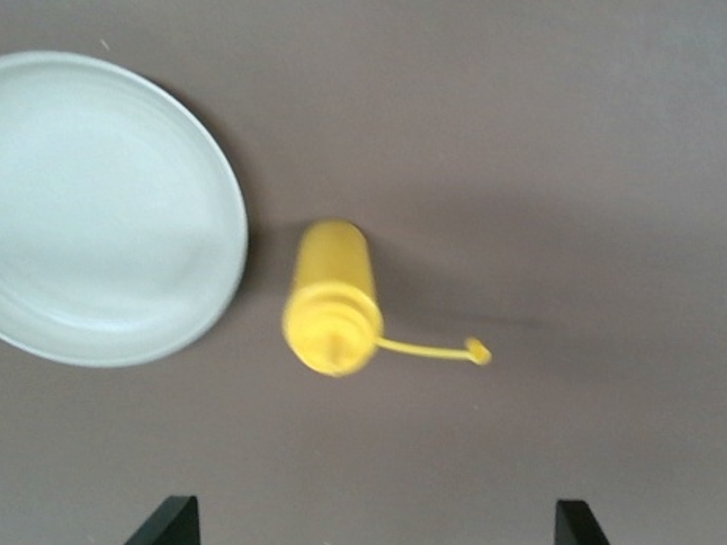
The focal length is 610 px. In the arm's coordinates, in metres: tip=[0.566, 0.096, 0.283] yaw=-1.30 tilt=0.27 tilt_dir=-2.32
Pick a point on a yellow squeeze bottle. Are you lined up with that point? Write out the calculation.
Yellow squeeze bottle: at (334, 324)
Going straight down, the gripper lands at: (357, 322)
Offset right in the picture: about -0.010 m
Offset up in the picture: about 0.000 m
Picture right, in the arm's axes = (cos(yaw), sin(yaw)) = (cos(-1.30), sin(-1.30)) = (0.267, -0.964)
Picture up, in the arm's axes = (-sin(yaw), cos(yaw)) = (0.964, 0.267)
Move = offset right * picture right + offset up * picture up = -0.010 * (0.267, -0.964) + 0.000 * (0.964, 0.267) = (-0.003, 0.010) m
Target = tip + move = (0.566, 0.096) + (-0.003, 0.010) = (0.563, 0.106) m
Distance to move = sqrt((-0.003)^2 + 0.010^2) = 0.010 m
Lined up (within 0.02 m)? 0.010 < 0.02, so yes
